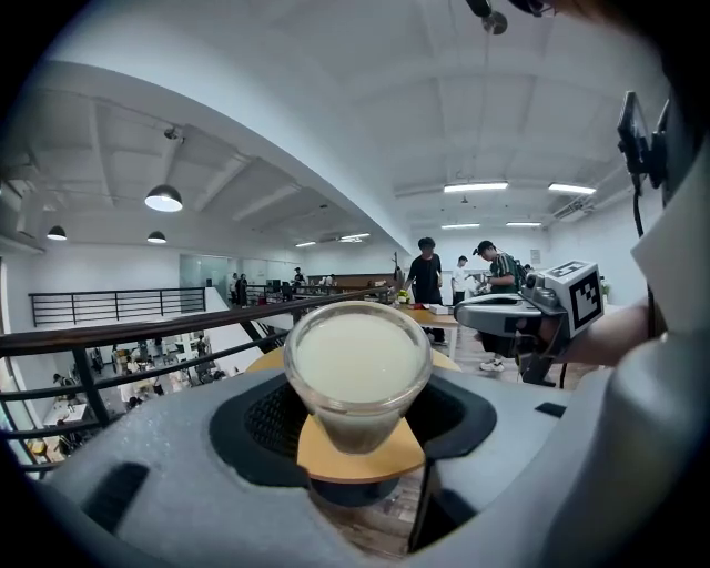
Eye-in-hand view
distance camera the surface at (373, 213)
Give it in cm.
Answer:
271.9
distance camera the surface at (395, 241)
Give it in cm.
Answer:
414.1
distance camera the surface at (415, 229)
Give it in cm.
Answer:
646.7
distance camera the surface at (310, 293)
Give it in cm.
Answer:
503.5
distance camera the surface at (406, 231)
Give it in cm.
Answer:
575.5
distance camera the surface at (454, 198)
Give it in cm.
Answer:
429.2
